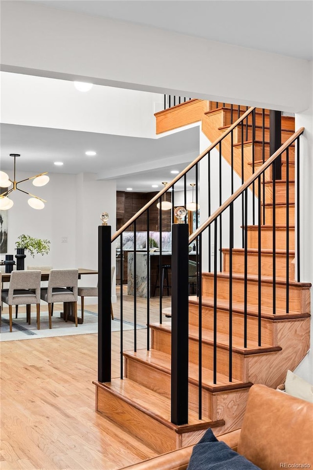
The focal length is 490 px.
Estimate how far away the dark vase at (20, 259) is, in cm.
772.3
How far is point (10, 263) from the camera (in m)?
7.609
